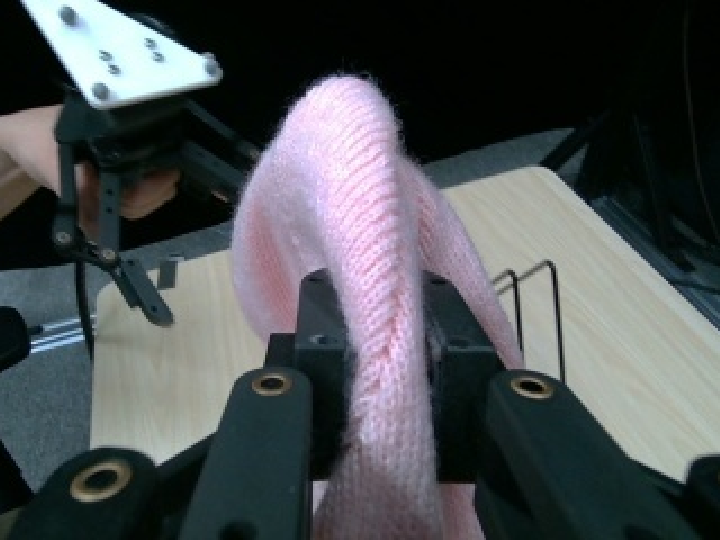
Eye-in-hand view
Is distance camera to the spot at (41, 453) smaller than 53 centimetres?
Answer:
No
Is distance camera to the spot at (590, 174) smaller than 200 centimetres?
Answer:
Yes
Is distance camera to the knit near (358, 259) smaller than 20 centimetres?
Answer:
Yes
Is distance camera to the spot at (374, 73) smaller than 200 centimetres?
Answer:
Yes
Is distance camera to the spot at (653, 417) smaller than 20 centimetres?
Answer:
No
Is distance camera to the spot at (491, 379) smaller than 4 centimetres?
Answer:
No
